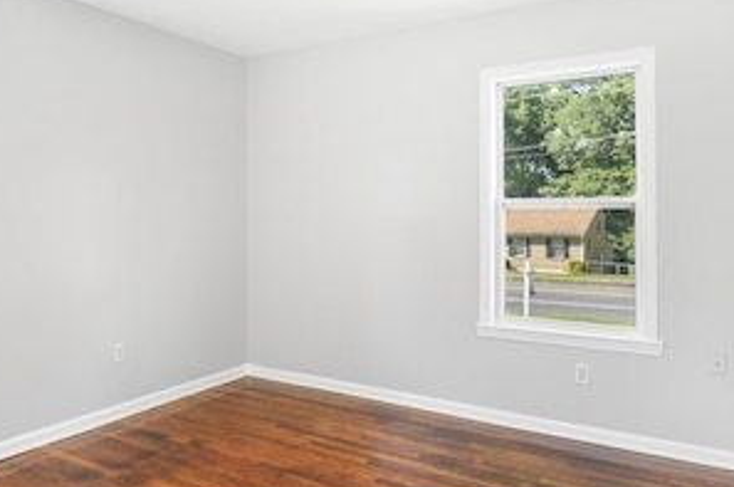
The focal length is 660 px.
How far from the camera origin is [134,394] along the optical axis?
4.27 metres

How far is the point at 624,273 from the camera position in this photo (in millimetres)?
4230

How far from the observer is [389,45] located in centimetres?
475

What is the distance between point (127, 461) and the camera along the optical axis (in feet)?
11.2

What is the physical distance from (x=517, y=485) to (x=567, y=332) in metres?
1.13

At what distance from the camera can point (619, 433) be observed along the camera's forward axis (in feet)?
13.7

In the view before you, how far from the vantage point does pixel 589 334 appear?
13.9 feet

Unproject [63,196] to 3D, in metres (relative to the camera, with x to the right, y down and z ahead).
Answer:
(-1.83, -0.28, 3.69)

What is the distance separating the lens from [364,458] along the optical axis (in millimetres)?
3715

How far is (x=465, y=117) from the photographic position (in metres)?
4.50

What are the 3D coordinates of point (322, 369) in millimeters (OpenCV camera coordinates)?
(-379, 947, 5083)

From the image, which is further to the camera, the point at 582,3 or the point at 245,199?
the point at 245,199

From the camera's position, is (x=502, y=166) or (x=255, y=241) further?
(x=255, y=241)

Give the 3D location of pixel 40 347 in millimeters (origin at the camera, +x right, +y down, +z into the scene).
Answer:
(-1886, 601, 3554)

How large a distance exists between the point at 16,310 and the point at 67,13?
70.7 inches

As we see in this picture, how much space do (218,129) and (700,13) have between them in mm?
3135

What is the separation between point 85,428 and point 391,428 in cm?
188

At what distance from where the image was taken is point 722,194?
391cm

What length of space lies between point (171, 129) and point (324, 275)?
1577 millimetres

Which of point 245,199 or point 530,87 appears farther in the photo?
point 245,199

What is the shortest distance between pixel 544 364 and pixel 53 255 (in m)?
3.03
